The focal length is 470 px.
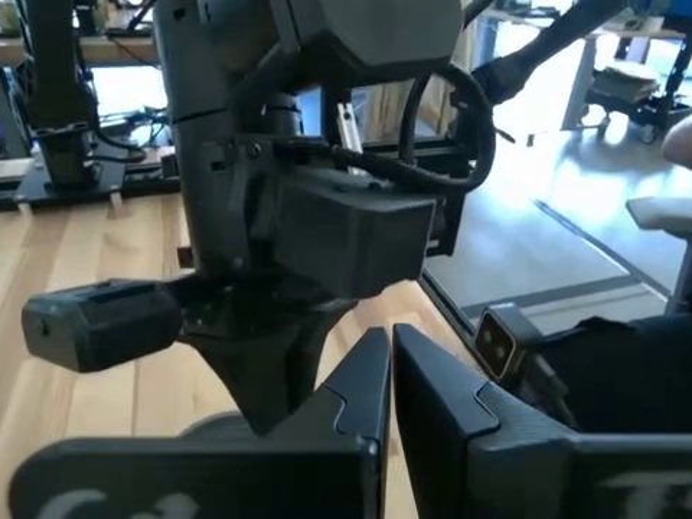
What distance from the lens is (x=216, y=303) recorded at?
0.192 meters

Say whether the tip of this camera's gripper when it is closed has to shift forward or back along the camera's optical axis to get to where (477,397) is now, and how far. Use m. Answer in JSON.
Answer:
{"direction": "back", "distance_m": 0.040}

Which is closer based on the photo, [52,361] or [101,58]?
[52,361]

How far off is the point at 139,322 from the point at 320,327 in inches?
3.42

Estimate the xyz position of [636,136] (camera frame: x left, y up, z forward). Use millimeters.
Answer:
(-2284, 969, 3660)

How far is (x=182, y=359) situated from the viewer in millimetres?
387

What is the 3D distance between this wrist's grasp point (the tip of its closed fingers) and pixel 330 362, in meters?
0.288

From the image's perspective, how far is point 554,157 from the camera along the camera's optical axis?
3.211 meters

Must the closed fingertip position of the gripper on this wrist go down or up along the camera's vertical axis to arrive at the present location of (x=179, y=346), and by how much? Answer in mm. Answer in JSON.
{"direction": "down", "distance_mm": 55}

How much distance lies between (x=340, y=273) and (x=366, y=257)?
0.038 feet

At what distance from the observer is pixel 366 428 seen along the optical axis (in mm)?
60

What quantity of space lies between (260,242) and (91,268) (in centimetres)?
38.3

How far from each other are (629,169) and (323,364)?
3357 mm

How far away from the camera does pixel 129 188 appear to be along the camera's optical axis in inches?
24.40

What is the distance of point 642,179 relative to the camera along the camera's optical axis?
2.941 metres

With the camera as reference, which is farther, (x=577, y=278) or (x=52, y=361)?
(x=577, y=278)

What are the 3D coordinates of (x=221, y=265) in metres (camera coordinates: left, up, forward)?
(0.052, -0.003, 0.193)

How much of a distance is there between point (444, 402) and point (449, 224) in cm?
77.7

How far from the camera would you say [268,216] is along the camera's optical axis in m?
0.185

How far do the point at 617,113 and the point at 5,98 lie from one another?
3.955 meters

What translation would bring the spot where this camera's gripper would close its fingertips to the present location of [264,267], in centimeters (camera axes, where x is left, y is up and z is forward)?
(4.3, 1.7, 8.1)

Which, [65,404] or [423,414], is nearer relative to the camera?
[423,414]

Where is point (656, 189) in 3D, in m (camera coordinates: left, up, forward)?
(-1.883, 0.424, 2.818)

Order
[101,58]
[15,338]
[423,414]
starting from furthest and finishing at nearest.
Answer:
[101,58], [15,338], [423,414]

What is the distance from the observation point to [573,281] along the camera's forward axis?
6.458 ft

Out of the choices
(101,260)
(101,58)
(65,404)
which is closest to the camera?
(65,404)

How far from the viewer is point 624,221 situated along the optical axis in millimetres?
2453
